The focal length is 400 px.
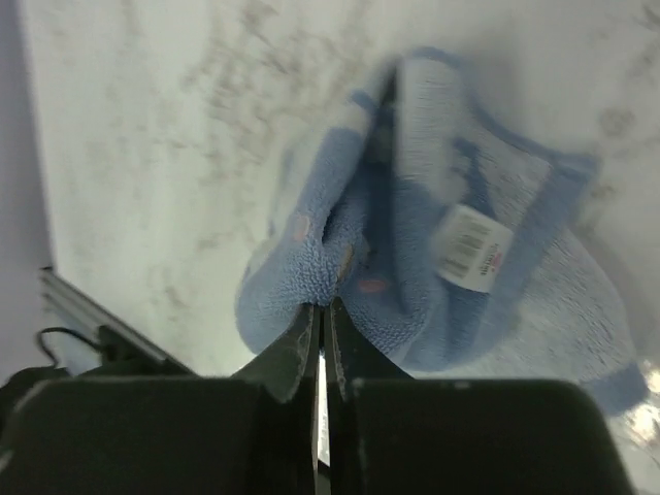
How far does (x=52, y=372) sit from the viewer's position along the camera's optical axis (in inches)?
16.65

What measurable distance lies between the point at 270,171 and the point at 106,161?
26.1 centimetres

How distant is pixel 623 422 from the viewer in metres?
0.193

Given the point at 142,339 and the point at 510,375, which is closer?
the point at 510,375

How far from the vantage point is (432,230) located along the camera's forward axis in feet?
0.607

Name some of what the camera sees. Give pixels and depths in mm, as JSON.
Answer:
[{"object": "white tag", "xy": [472, 244], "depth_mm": 191}]

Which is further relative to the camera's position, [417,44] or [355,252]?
[417,44]

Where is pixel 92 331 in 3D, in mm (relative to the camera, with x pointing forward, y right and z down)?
(575, -339, 120)

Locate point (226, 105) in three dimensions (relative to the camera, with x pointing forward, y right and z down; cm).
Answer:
(31.7, -8.0, -11.3)

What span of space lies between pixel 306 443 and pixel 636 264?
0.611 feet

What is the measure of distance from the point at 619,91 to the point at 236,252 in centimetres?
27.7

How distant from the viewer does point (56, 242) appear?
60.1 cm

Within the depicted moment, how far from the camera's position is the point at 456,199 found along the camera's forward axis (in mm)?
197

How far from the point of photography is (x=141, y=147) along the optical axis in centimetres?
40.3

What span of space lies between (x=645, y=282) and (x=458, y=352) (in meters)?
0.088

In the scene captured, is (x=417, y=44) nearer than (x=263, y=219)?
Yes

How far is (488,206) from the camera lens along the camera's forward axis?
0.646 ft

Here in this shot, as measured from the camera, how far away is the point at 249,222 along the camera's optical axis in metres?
0.328
